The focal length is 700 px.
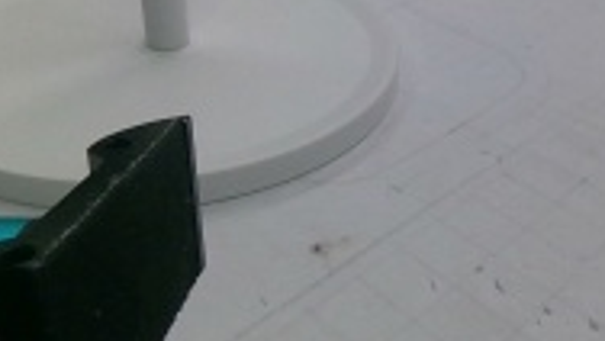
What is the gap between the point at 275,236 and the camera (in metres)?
0.232

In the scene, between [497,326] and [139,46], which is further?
[139,46]

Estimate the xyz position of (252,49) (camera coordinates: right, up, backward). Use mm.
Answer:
(-22, 55, -319)

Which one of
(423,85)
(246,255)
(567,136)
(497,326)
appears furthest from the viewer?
(423,85)

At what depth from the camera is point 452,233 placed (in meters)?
0.233

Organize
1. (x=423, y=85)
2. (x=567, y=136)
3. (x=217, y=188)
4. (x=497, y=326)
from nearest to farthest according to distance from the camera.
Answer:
1. (x=497, y=326)
2. (x=217, y=188)
3. (x=567, y=136)
4. (x=423, y=85)

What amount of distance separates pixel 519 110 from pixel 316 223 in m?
0.120

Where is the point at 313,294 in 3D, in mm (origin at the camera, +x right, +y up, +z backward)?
(4, -36, -211)

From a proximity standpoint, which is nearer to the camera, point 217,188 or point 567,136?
point 217,188

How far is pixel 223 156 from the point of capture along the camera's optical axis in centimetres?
25.0

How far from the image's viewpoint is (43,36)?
324 millimetres

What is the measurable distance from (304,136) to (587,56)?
0.589 ft

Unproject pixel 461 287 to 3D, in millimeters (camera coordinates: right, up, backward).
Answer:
(49, -36, -212)

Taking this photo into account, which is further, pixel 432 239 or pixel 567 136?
pixel 567 136

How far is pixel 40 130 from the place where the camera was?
0.262 meters

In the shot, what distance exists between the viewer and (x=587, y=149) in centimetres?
27.6

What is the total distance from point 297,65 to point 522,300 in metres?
0.149

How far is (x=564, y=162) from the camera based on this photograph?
268mm

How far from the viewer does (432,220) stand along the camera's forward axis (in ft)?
0.782

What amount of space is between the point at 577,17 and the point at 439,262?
0.240 m

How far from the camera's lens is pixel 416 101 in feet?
1.001

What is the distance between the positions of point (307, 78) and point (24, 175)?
116 mm

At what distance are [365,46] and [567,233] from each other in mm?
137
